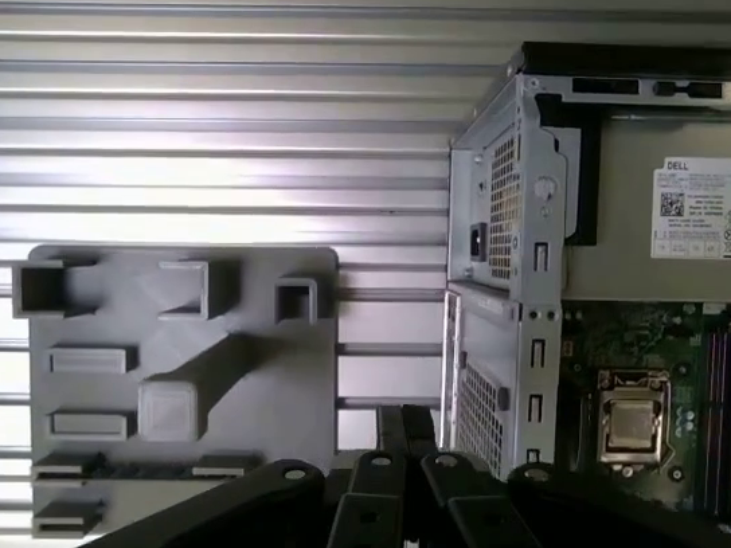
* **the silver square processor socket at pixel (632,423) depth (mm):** 367
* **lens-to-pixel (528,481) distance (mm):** 107
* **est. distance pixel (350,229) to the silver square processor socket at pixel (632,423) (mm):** 239
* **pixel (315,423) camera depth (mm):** 377
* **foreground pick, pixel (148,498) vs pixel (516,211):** pixel (516,211)
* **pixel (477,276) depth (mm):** 339
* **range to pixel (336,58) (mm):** 370
